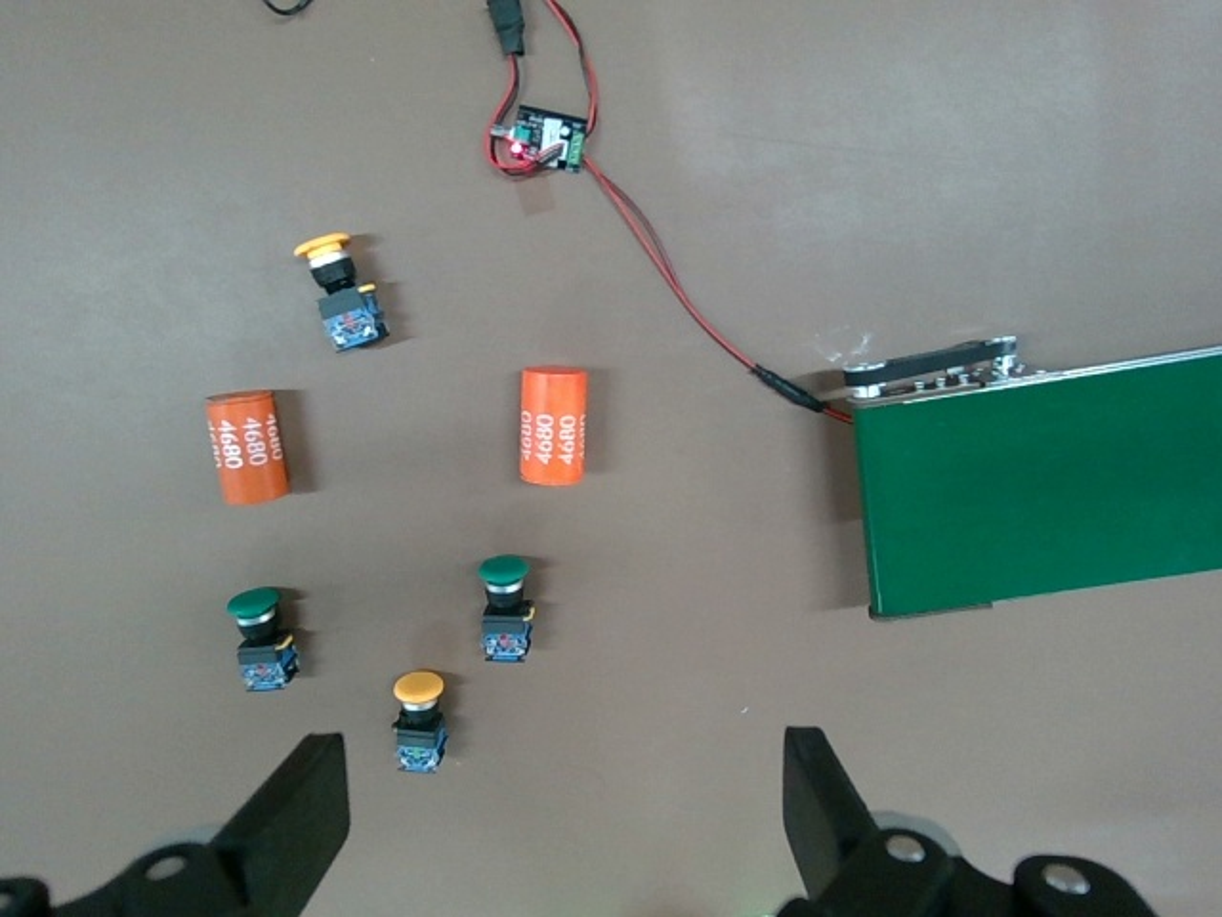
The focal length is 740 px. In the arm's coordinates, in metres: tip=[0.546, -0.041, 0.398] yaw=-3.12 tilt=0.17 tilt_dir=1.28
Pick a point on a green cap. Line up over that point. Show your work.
Green cap: at (506, 568)
Where the gripper would land: (631, 414)
Offset right in the picture ≈ -0.097 m
Offset up in the picture ≈ -0.115 m
Picture right, in the arm's axes = (cos(yaw), sin(yaw)) = (cos(-3.12), sin(-3.12)) = (-1.000, -0.022)
Picture up, in the arm's axes = (-sin(yaw), cos(yaw)) = (0.022, -1.000)
Move = offset right × picture right + offset up × picture up = -0.097 × (-1.000, -0.022) + (-0.115) × (0.022, -1.000) = (0.094, 0.117) m
Target = tip + move = (0.546, -0.041) + (0.094, 0.117) = (0.640, 0.076) m
Distance to move = √(0.094² + 0.117²) = 0.150 m
Lined up already (within 0.02 m)? 0.150 ≥ 0.02, so no
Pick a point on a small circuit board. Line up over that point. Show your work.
Small circuit board: at (548, 134)
Where the gripper would land: (631, 414)
Offset right in the picture ≈ -0.054 m
Offset up in the picture ≈ 0.196 m
Picture right, in the arm's axes = (cos(yaw), sin(yaw)) = (cos(-3.12), sin(-3.12)) = (-1.000, -0.022)
Picture up, in the arm's axes = (-sin(yaw), cos(yaw)) = (0.022, -1.000)
Move = offset right × picture right + offset up × picture up = -0.054 × (-1.000, -0.022) + 0.196 × (0.022, -1.000) = (0.058, -0.195) m
Target = tip + move = (0.546, -0.041) + (0.058, -0.195) = (0.604, -0.236) m
Distance to move = √(0.058² + (-0.195)²) = 0.203 m
Lined up already (within 0.02 m)? 0.203 ≥ 0.02, so no
